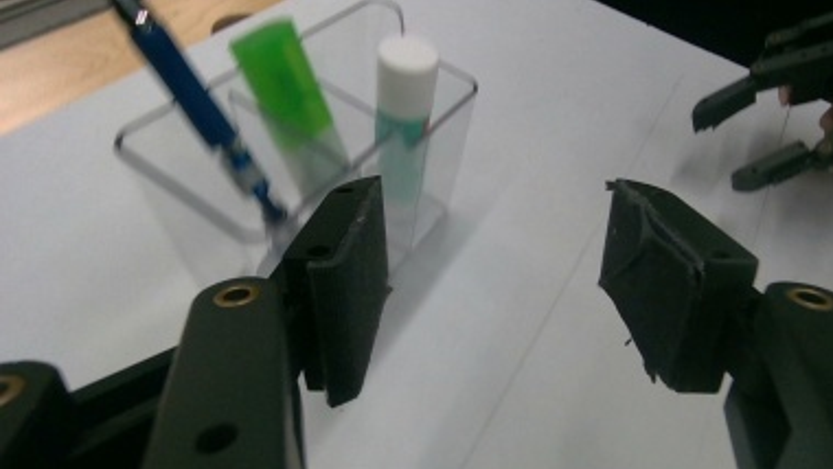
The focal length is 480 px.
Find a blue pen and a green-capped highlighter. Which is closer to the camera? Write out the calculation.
Blue pen: pixel (152, 40), depth ≈ 12.8 cm
Green-capped highlighter: pixel (268, 53), depth ≈ 14.9 cm
Compare the depths: 12.8 < 14.9
Closer: blue pen
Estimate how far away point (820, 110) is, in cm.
42.2
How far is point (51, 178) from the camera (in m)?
0.245
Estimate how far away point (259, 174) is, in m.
0.167
